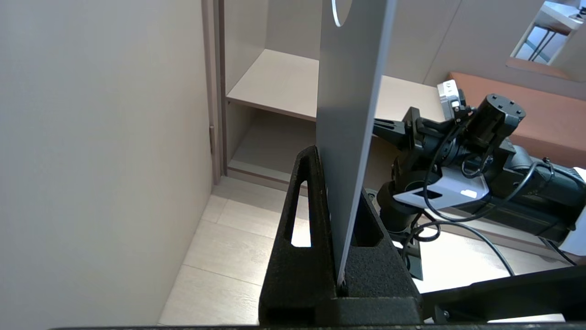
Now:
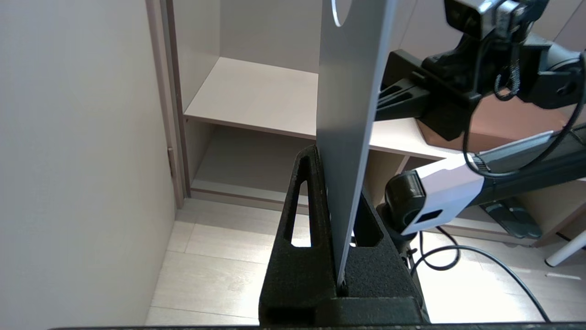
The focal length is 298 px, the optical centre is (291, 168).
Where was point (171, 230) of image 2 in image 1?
[206, 202]
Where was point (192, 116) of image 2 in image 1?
[233, 98]
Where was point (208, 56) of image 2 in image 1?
[254, 47]
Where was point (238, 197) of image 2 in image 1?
[269, 179]
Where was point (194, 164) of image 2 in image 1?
[232, 145]
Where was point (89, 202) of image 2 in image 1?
[140, 155]
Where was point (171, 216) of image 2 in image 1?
[208, 189]
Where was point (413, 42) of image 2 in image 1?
[455, 41]
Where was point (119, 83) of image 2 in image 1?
[172, 60]
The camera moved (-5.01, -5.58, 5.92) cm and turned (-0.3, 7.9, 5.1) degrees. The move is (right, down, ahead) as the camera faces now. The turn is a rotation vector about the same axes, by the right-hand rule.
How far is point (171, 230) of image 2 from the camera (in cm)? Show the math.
In image 1: (206, 202)
Lens distortion: small
Without the rotation = (206, 202) rotated by (0.3, -7.9, -5.1) degrees = (163, 212)
Parallax in y = 212 - 230 = -18 px
Pixels from centre = 212 - 168 = 44 px
Depth = (focal length * move down - pixels from centre * move ahead) / parallax = (298 * (-5.58) - 44 * 5.92) / (-18) = (-1662.84 - 260.48) / (-18) = -1923.32 / (-18) = 106.9 cm
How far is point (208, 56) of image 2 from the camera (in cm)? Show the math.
In image 1: (254, 47)
Lens distortion: small
Without the rotation = (254, 47) rotated by (0.3, -7.9, -5.1) degrees = (200, 47)
Parallax in y = 47 - 56 = -9 px, too small to triangulate
Estimated depth ~ 110.0 cm
